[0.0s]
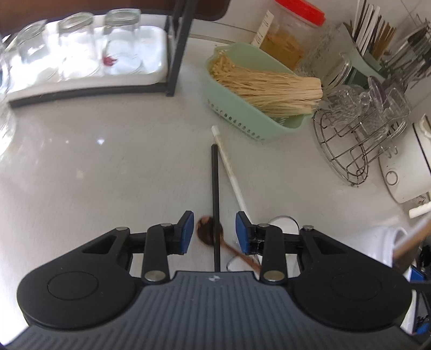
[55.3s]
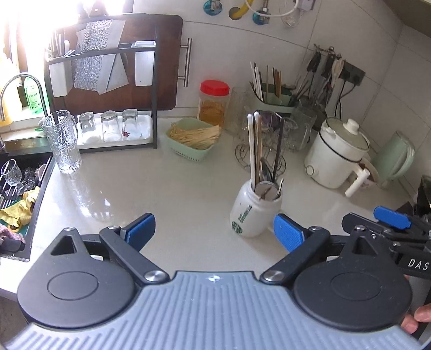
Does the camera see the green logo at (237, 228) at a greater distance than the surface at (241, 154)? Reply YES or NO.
NO
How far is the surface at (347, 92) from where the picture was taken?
Somewhere near 79.5 centimetres.
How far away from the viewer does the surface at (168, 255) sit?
Roughly 36.8 centimetres from the viewpoint.
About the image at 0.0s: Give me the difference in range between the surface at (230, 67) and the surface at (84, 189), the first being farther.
About 5.9 centimetres further away.
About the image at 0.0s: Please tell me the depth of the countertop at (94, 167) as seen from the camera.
Maybe 18.5 centimetres.
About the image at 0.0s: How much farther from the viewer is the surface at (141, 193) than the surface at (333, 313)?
It's 15.4 centimetres deeper.
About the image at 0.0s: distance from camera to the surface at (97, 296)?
Roughly 4.4 centimetres.
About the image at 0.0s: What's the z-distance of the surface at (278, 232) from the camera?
Its depth is about 9.0 centimetres.
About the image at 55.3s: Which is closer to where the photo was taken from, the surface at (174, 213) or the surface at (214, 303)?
The surface at (214, 303), by the look of it.
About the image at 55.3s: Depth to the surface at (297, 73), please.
The surface at (297, 73) sits about 69.0 centimetres away.
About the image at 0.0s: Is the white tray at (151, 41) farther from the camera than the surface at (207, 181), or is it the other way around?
The white tray at (151, 41) is farther.
